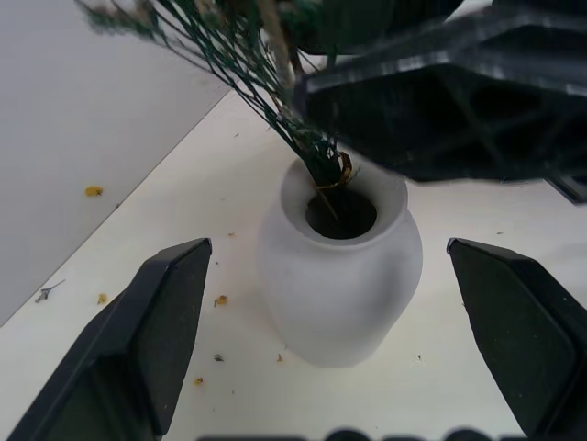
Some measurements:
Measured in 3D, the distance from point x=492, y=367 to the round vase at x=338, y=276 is 5 centimeters.
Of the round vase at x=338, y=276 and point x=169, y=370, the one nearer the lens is point x=169, y=370.
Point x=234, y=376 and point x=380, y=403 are 9 centimeters apart.
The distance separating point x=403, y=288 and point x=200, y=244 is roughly 7 centimeters.
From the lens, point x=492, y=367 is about 8 centimeters away.
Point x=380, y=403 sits 20 centimeters from the camera.
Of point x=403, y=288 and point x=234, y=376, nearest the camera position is point x=403, y=288.
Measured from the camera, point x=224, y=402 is 21 centimeters away.
